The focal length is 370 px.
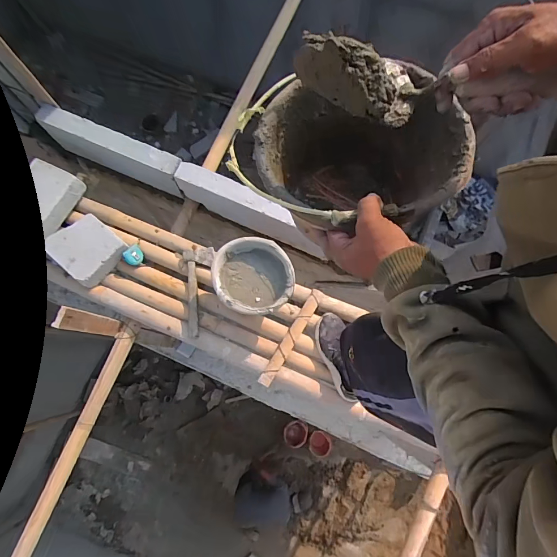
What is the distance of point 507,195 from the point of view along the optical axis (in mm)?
241

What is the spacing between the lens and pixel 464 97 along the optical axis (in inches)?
15.40

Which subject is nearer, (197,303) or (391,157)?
(391,157)

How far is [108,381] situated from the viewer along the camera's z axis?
1.307 m

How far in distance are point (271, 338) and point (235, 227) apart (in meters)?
0.507

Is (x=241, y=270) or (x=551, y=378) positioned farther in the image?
(x=241, y=270)

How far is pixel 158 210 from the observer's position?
167.4cm

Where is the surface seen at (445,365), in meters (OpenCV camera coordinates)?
(0.137, 0.071, 0.300)

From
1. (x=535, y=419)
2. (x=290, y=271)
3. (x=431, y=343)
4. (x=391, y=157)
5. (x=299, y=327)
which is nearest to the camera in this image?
(x=535, y=419)

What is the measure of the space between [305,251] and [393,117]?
104.7cm

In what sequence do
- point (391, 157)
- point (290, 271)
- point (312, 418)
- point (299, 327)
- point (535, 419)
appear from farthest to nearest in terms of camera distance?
point (312, 418)
point (299, 327)
point (290, 271)
point (391, 157)
point (535, 419)

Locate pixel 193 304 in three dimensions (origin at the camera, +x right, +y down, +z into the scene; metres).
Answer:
(-0.298, 0.090, 1.277)

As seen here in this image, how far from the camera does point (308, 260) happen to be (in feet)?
4.959

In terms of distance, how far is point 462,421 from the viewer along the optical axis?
0.275 m

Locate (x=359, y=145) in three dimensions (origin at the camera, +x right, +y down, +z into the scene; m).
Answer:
(0.143, -0.236, 0.646)

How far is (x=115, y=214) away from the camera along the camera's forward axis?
4.584 feet

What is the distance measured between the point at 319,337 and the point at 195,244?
1.831 feet

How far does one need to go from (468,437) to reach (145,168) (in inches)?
53.79

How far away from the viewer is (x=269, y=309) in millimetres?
1139

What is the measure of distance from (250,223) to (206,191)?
0.211 metres

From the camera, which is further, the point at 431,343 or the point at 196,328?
the point at 196,328

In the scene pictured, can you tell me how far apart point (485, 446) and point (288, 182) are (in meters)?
0.485

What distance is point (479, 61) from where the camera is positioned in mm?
349
